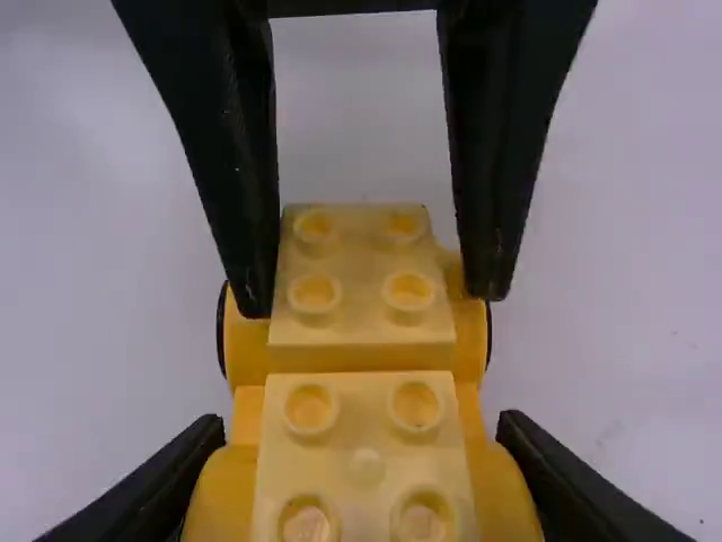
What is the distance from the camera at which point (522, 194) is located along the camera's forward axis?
0.239ft

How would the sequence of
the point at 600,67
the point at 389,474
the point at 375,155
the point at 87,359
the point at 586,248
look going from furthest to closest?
the point at 600,67
the point at 375,155
the point at 586,248
the point at 87,359
the point at 389,474

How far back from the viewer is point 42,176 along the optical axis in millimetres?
166

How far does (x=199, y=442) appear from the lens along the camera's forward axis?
79 millimetres

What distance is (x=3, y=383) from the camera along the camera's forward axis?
0.116 metres

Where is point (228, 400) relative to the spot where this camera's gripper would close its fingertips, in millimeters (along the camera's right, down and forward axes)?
(-35, -3, 19)

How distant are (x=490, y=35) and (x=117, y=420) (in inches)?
4.61

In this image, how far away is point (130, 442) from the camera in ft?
0.351

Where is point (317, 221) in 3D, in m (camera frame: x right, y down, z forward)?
(-0.009, -0.011, 0.087)

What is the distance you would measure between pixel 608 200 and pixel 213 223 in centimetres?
14.9

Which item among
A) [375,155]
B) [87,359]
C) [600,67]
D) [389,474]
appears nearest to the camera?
[389,474]

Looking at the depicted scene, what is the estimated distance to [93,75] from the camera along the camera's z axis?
0.212m

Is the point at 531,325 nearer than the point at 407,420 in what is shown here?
No

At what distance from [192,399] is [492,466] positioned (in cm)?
7.7

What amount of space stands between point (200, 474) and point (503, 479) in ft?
0.167

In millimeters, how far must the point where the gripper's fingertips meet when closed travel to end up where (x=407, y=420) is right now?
28

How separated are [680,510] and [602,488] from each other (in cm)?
5.8

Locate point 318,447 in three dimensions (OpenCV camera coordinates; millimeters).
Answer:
(-7, 26, 66)

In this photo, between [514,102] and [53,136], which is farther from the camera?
[53,136]

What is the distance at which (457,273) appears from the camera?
96mm

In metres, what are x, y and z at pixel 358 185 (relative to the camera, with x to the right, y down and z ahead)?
(-0.002, -0.034, 0.166)

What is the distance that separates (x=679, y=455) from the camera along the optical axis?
0.351 ft

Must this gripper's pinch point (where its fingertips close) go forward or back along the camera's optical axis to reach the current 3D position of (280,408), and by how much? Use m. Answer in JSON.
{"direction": "back", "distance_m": 0.026}

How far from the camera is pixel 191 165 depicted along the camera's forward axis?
2.67 inches

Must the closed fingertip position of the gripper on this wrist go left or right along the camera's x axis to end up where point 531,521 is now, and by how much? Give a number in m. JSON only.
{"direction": "right", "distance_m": 0.025}

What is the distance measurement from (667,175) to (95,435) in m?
0.212

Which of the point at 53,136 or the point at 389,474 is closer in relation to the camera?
the point at 389,474
